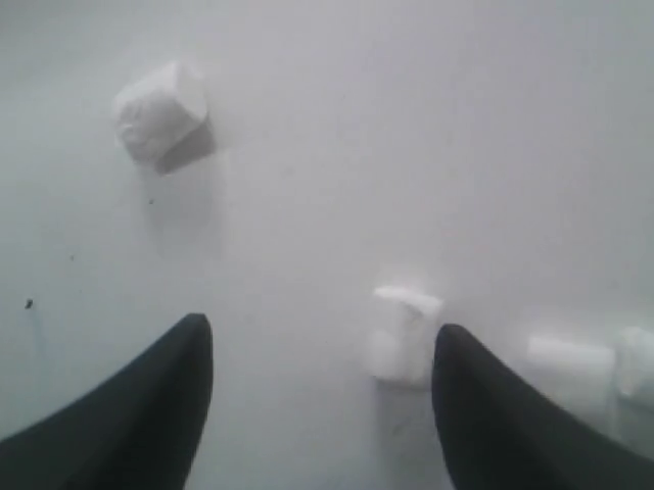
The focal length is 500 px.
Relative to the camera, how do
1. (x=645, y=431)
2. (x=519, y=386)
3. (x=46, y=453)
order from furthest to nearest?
(x=645, y=431) > (x=519, y=386) > (x=46, y=453)

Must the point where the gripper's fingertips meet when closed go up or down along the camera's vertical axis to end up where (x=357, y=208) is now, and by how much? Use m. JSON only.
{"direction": "up", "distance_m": 0.037}

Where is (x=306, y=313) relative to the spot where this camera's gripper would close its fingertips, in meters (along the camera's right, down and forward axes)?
(-0.006, 0.000, 0.056)

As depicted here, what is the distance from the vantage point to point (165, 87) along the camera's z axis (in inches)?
6.31

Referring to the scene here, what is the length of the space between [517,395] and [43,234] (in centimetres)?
17.4

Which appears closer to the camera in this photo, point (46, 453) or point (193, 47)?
point (46, 453)

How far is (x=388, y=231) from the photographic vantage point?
173 mm

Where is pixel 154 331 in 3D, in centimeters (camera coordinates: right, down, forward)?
(-6.2, 3.9, 18.3)

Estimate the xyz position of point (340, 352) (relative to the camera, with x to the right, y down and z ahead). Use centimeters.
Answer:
(0.5, 4.5, 17.5)

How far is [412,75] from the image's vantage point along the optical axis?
0.564 ft

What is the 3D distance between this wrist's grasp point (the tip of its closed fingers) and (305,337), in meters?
0.06

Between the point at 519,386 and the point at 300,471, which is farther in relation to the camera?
the point at 300,471

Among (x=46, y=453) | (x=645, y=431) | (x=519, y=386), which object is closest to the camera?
(x=46, y=453)

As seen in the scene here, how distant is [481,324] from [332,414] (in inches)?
2.35

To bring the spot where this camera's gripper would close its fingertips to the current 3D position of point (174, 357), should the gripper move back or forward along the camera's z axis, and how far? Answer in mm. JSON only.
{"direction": "back", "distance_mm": 27}

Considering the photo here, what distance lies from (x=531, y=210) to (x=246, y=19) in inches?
4.66

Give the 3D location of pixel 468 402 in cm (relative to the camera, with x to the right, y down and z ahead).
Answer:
(2.7, 3.4, 9.6)

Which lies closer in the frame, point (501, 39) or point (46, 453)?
point (46, 453)

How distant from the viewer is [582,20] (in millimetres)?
165

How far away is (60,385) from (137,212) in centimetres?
7.0

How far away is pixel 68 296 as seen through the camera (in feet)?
0.62

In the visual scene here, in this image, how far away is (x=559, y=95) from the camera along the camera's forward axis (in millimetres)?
166

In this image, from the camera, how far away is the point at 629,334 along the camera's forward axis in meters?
0.16

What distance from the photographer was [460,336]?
0.361 ft

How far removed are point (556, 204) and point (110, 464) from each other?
149 millimetres

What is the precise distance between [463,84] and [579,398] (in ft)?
0.34

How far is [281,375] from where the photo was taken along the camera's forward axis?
0.18m
